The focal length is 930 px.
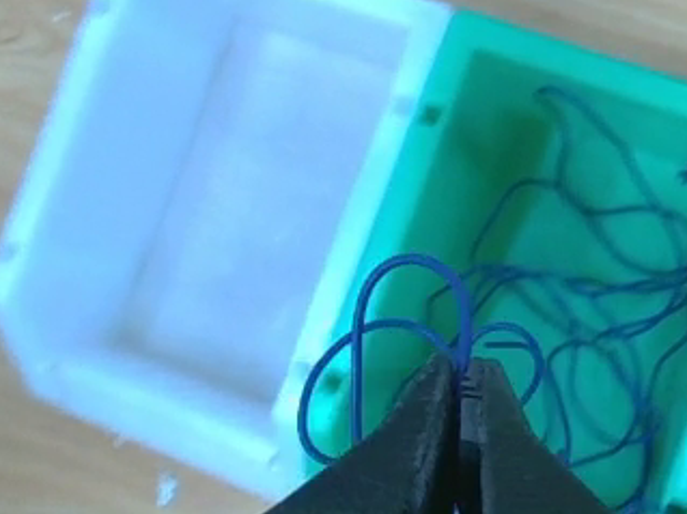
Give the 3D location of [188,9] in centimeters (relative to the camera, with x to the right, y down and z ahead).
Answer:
(-5.6, -9.3, 36.3)

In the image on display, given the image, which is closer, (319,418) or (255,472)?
(319,418)

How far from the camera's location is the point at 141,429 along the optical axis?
361mm

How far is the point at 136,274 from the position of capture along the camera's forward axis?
0.40 meters

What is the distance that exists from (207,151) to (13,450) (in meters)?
0.15

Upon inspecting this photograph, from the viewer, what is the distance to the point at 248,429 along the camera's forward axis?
1.129 ft

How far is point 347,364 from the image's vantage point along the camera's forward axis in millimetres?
293

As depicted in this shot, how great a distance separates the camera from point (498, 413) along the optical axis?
0.372 ft

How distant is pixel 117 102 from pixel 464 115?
0.13 m

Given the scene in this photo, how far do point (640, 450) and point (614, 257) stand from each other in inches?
2.89

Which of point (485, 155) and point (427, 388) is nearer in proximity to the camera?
point (427, 388)

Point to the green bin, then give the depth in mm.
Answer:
(614, 106), 290 mm

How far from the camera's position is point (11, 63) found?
433 millimetres

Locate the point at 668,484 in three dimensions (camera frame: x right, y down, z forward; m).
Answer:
(0.096, 0.067, 0.261)

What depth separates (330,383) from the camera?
0.29 m

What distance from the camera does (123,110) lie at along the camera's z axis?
35.2 cm

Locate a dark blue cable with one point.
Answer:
[405, 312]

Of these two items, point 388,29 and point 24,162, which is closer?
point 388,29

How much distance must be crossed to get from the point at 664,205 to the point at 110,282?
218 mm
